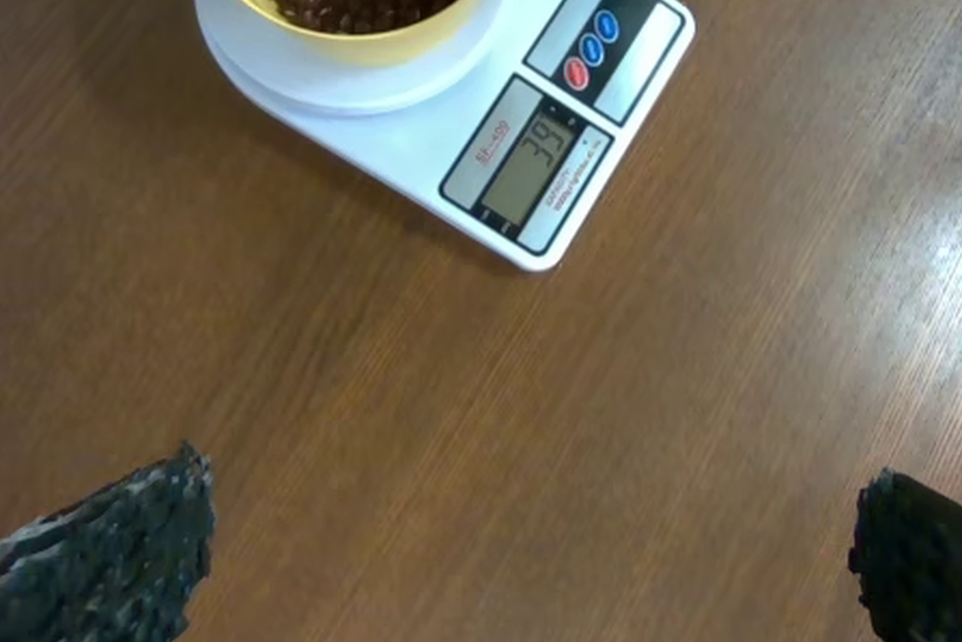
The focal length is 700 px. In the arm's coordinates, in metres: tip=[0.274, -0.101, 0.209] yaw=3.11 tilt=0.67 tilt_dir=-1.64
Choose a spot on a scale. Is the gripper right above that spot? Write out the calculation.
Scale: pixel (489, 126)
Where the gripper would land: (525, 440)
Gap right in the picture ≈ -0.019 m
Gap up in the picture ≈ 0.139 m
Picture right, in the arm's axes = (cos(yaw), sin(yaw)) = (cos(3.11), sin(3.11)) = (-1.000, 0.032)
Picture up, in the arm's axes = (-sin(yaw), cos(yaw)) = (-0.032, -1.000)
Move = gap right × picture right + gap up × picture up = -0.019 × (-1.000, 0.032) + 0.139 × (-0.032, -1.000) = (0.015, -0.140) m
New position = tip + move = (0.274, -0.101) + (0.015, -0.140) = (0.289, -0.241) m
Distance to move = √(0.015² + (-0.140)²) = 0.141 m
Lined up (within 0.02 m)? 0.141 ≥ 0.02, so no
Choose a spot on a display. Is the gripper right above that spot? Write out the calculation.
Display: pixel (541, 149)
Where the gripper would land: (525, 440)
Gap right in the picture ≈ 0.005 m
Gap up in the picture ≈ 0.130 m
Picture right, in the arm's axes = (cos(yaw), sin(yaw)) = (cos(3.11), sin(3.11)) = (-1.000, 0.032)
Picture up, in the arm's axes = (-sin(yaw), cos(yaw)) = (-0.032, -1.000)
Move = gap right × picture right + gap up × picture up = 0.005 × (-1.000, 0.032) + 0.130 × (-0.032, -1.000) = (-0.009, -0.130) m
New position = tip + move = (0.274, -0.101) + (-0.009, -0.130) = (0.265, -0.231) m
Distance to move = √((-0.009)² + (-0.130)²) = 0.130 m
Lined up (within 0.02 m)? 0.130 ≥ 0.02, so no
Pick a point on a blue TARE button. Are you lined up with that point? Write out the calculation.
Blue TARE button: pixel (590, 48)
Where the gripper would land: (525, 440)
Gap right in the picture ≈ 0.027 m
Gap up in the picture ≈ 0.181 m
Picture right, in the arm's axes = (cos(yaw), sin(yaw)) = (cos(3.11), sin(3.11)) = (-1.000, 0.032)
Picture up, in the arm's axes = (-sin(yaw), cos(yaw)) = (-0.032, -1.000)
Move = gap right × picture right + gap up × picture up = 0.027 × (-1.000, 0.032) + 0.181 × (-0.032, -1.000) = (-0.033, -0.180) m
New position = tip + move = (0.274, -0.101) + (-0.033, -0.180) = (0.241, -0.281) m
Distance to move = √((-0.033)² + (-0.180)²) = 0.183 m
Lined up (within 0.02 m)? 0.183 ≥ 0.02, so no
